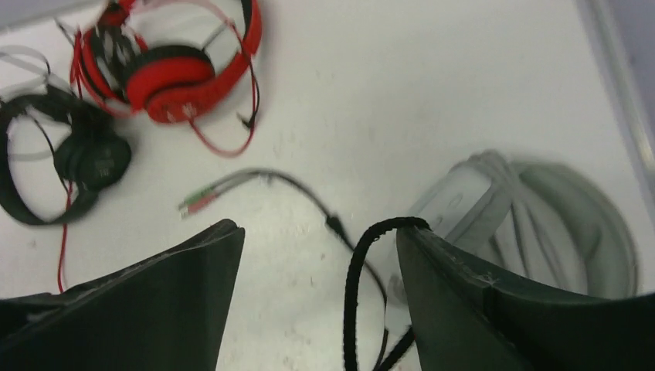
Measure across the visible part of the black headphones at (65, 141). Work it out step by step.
True size ~ 14.3 cm
Endpoints: (65, 91), (65, 222)
Size in pixels = 222 - 91 = 131 px
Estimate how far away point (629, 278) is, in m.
0.257
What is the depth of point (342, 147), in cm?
35.8
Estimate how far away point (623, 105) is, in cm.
33.1
